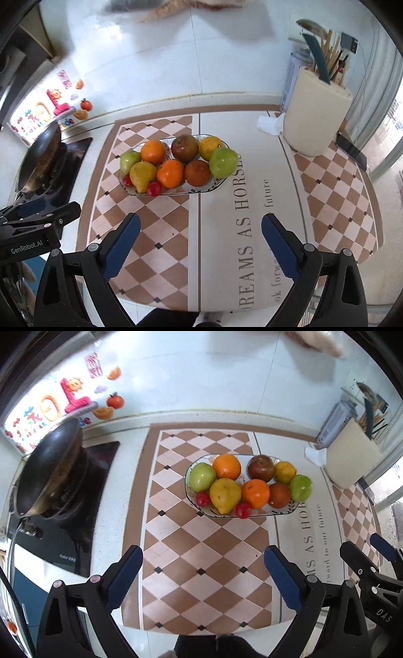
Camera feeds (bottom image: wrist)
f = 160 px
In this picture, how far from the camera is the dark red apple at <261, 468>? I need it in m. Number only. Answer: 0.306
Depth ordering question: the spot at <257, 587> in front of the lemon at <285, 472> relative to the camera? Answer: Yes.
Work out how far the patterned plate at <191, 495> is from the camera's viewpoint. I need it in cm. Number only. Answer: 31.4
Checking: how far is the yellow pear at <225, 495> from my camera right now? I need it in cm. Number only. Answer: 27.1
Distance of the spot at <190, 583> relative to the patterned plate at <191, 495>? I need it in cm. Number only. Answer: 17.5
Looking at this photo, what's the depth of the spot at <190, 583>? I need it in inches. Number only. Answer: 10.5
